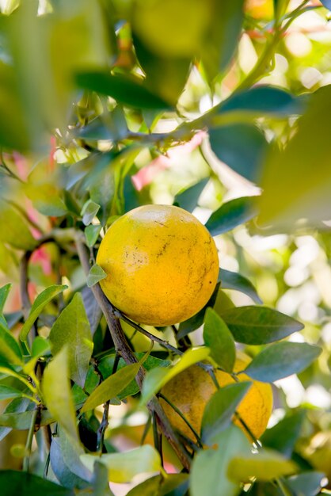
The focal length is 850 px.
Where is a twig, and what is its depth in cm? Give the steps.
Location: (130, 356)
Edge pixels: (76, 234), (187, 469)
Size in the image = √((187 - 76)² + (469 - 234)²) = 260 px
Real size ≈ 14.9 cm
Distance = focal length · real size / size in the image = 850 · 14.9 / 260 = 48.7 cm
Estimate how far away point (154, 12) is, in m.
0.334
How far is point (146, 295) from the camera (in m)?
0.497
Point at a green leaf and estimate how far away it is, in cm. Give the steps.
Location: (60, 393)
Edge pixels: (55, 356), (74, 441)
Size in the image = √((74 - 55)² + (441 - 356)²) = 87 px
Real size ≈ 4.1 cm
Distance = focal length · real size / size in the image = 850 · 4.1 / 87 = 40.1 cm
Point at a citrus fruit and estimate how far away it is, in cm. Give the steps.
Location: (158, 264)
Edge pixels: (127, 213), (190, 316)
Size in the image = √((190 - 127)² + (316 - 213)²) = 121 px
Real size ≈ 7.1 cm
Distance = focal length · real size / size in the image = 850 · 7.1 / 121 = 49.9 cm
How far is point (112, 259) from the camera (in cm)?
50.7
